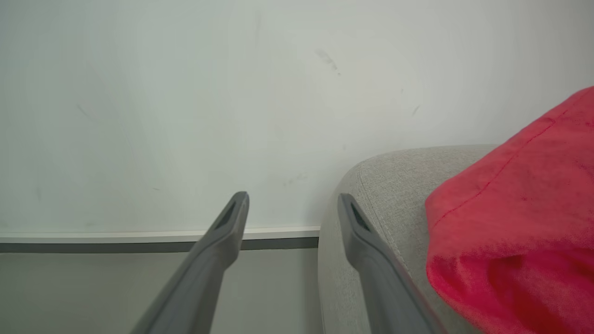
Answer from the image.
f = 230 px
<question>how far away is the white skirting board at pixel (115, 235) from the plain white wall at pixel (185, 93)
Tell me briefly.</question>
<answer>roughly 40.1 cm</answer>
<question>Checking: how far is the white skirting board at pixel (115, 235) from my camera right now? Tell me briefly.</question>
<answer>About 52.7 cm from the camera.</answer>
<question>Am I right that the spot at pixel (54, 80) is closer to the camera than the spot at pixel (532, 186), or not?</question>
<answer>no</answer>
